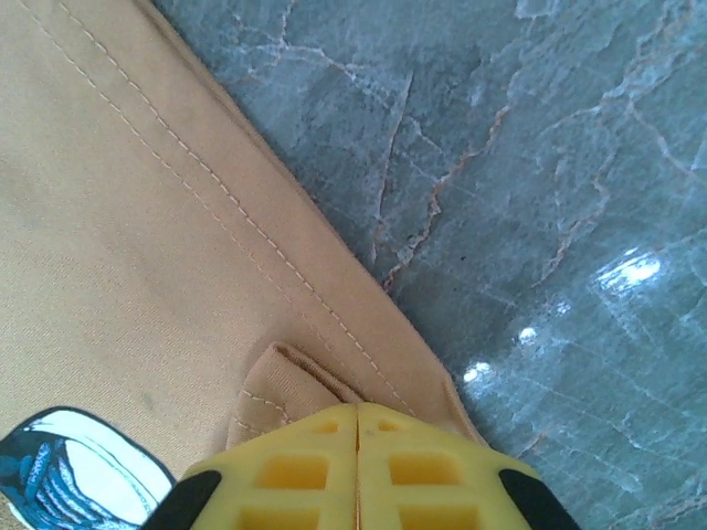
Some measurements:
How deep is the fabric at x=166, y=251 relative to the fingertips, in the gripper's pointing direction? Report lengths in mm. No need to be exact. ~15 mm
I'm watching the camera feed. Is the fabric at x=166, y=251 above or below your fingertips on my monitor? above
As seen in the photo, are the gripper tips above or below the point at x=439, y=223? below
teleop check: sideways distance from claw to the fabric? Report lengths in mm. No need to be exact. left 42 mm
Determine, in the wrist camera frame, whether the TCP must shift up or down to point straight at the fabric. up
